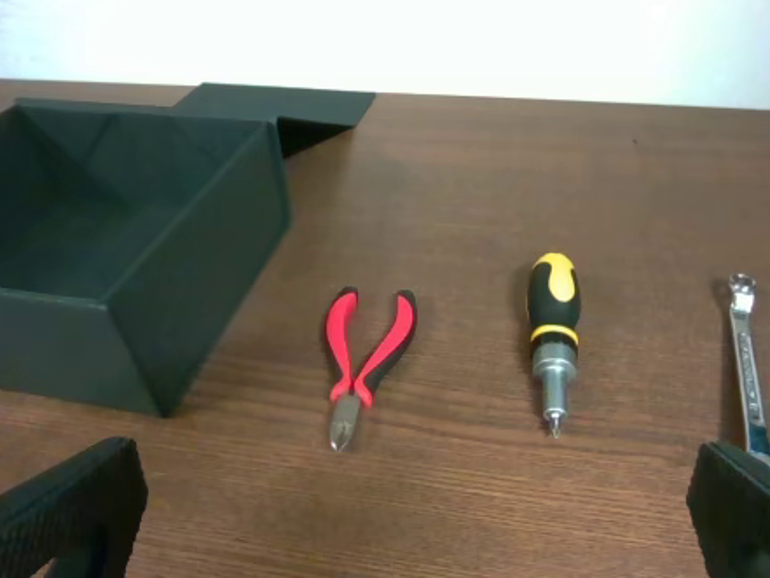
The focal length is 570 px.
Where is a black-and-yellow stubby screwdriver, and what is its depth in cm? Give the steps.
Position in the image: (554, 289)
Edges: (531, 345), (577, 345)
Size in pixels = 577 - 531 = 46 px
Physical size ~ 2.4 cm
Distance = focal length * physical size / size in pixels = 570 * 2.4 / 46 = 29.7 cm
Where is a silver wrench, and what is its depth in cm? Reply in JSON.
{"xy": [741, 283], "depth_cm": 34.9}
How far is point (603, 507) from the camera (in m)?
0.249
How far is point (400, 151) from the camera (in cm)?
50.9
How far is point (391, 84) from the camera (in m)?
0.612
